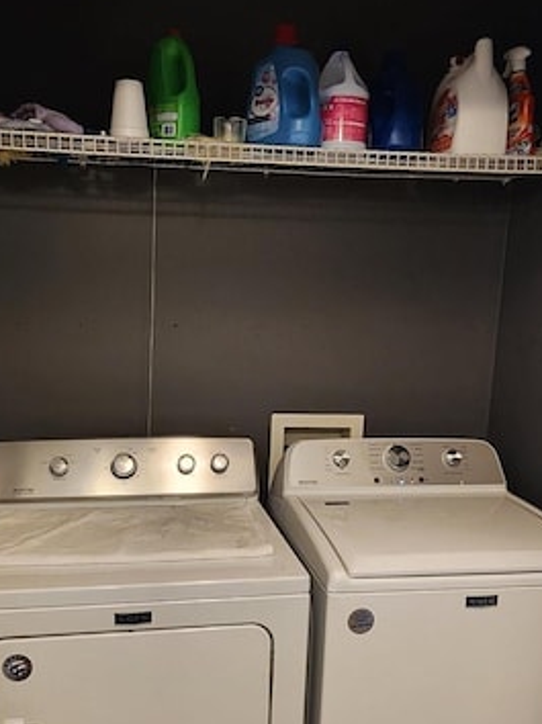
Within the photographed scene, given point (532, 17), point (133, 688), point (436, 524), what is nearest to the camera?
point (133, 688)

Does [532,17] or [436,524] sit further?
[532,17]

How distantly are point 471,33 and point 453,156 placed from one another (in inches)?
24.9

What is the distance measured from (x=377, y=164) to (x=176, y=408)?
2.80 ft

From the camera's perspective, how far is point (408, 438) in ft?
7.60

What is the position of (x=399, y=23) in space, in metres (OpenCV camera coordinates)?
(0.34, -0.89, 2.27)

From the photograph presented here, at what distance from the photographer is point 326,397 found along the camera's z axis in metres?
2.34

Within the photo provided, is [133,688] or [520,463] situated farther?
[520,463]

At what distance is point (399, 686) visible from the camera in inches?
65.5

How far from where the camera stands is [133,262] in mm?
2179

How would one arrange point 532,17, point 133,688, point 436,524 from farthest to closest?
point 532,17, point 436,524, point 133,688

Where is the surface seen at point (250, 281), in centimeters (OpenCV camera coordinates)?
(-6, -21, 225)

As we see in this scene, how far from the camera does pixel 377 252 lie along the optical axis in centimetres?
232

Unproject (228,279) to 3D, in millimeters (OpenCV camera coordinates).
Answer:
(-123, -217, 2238)

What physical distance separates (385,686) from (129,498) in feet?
2.65

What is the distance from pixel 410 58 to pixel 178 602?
160 centimetres

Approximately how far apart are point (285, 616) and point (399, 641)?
259mm

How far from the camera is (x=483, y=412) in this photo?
246cm

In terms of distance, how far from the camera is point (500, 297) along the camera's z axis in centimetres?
242

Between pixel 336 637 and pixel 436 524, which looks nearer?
pixel 336 637

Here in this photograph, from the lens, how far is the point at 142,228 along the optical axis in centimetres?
217

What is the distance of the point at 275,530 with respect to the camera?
72.9 inches

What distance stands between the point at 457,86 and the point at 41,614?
154cm
